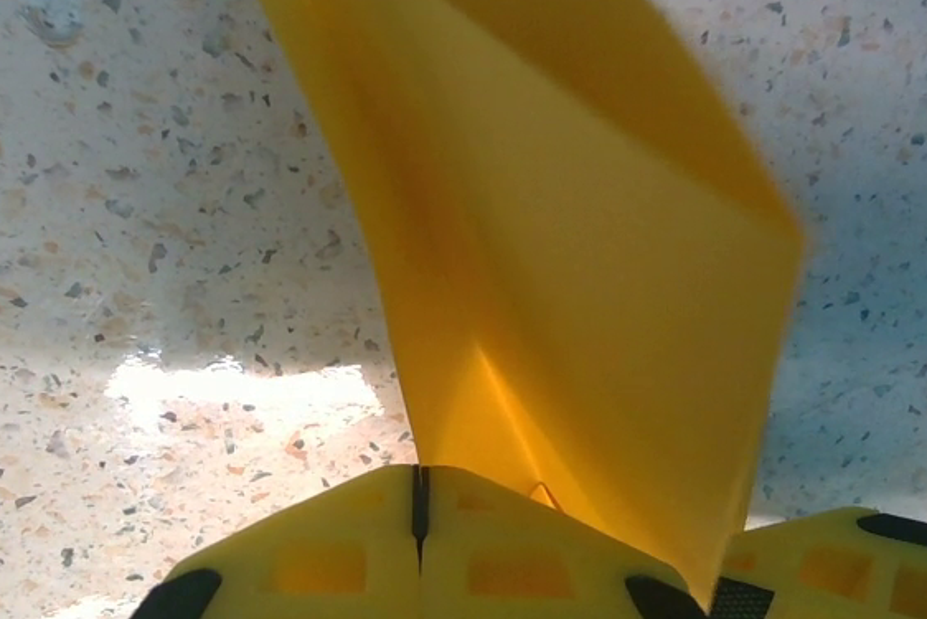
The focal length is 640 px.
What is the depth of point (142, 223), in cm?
9.9
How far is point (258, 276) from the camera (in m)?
0.105
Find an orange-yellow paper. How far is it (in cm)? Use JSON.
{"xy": [584, 240], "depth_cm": 11.2}
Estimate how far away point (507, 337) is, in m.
0.118
